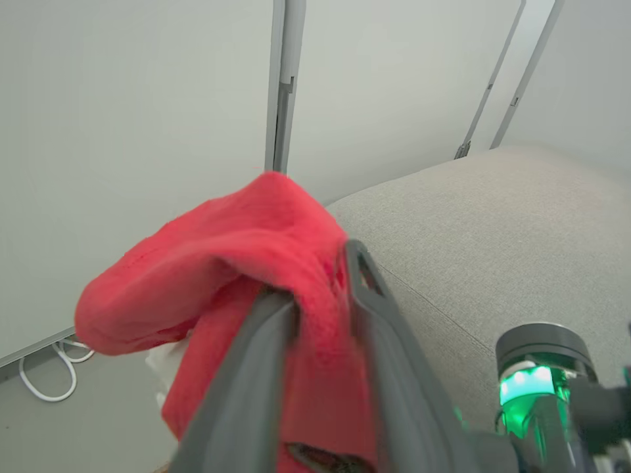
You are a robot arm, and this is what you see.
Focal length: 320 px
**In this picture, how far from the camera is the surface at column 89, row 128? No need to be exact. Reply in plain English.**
From the viewpoint of this photo, the surface at column 89, row 128 is 0.47 meters away.

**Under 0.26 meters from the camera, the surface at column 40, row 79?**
No

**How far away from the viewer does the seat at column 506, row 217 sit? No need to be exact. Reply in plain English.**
The distance between the lens and the seat at column 506, row 217 is 0.56 meters.

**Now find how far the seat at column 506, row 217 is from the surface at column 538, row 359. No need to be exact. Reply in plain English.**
The distance from the surface at column 538, row 359 to the seat at column 506, row 217 is 0.51 meters.

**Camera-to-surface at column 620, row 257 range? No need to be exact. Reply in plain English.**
The surface at column 620, row 257 has a depth from the camera of 0.51 meters.

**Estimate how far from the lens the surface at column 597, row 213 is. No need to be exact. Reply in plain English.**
The camera sees the surface at column 597, row 213 at a depth of 0.63 meters.

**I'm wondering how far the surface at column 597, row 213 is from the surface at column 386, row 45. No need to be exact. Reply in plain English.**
The distance separating the surface at column 386, row 45 and the surface at column 597, row 213 is roughly 0.63 meters.

